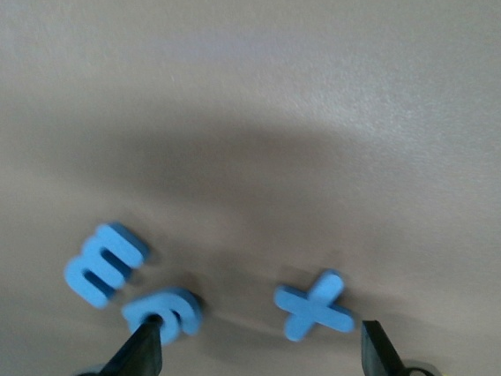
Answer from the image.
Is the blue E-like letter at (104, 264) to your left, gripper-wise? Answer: yes
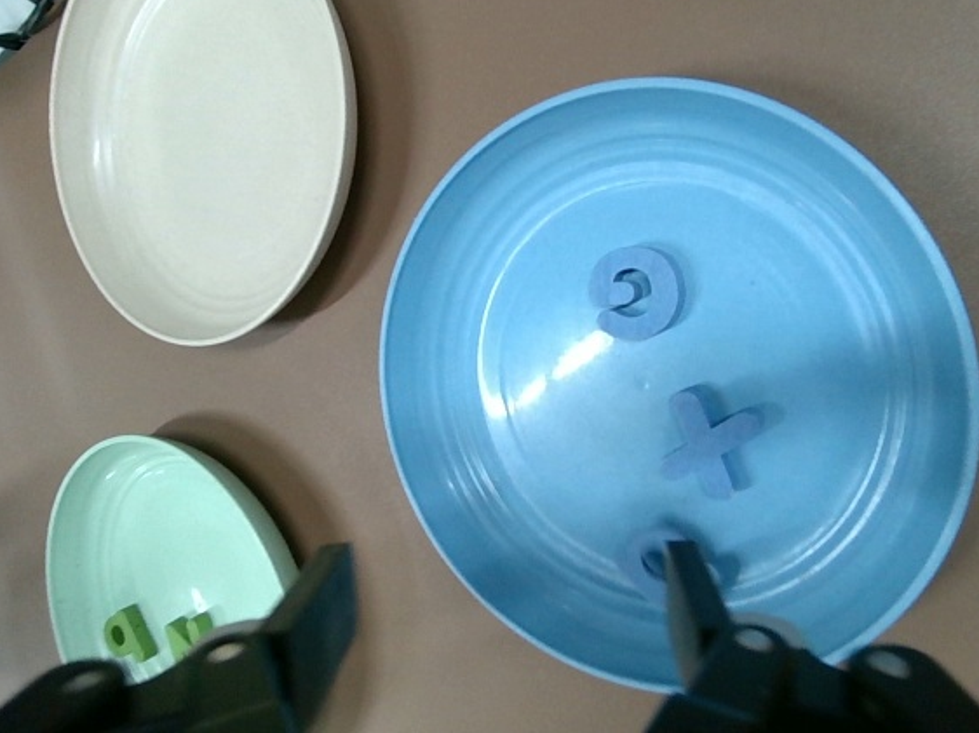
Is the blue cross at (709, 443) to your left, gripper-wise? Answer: no
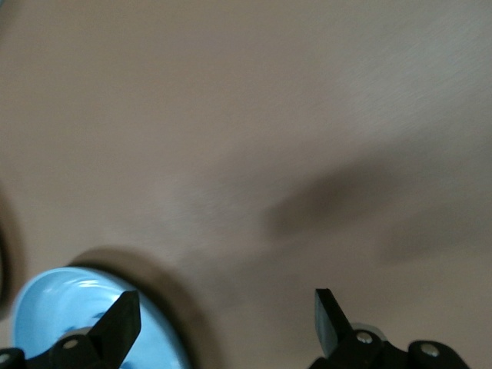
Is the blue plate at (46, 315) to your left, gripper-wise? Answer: yes
